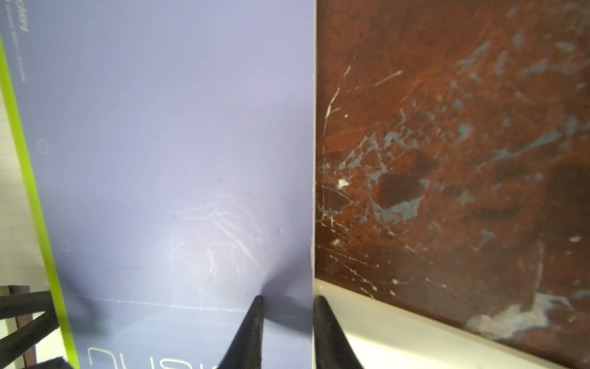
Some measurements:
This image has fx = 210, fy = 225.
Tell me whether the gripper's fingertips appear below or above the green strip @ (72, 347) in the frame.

above

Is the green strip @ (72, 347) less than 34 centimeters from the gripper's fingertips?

yes

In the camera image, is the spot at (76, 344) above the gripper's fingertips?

no

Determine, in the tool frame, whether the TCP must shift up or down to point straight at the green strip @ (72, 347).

down

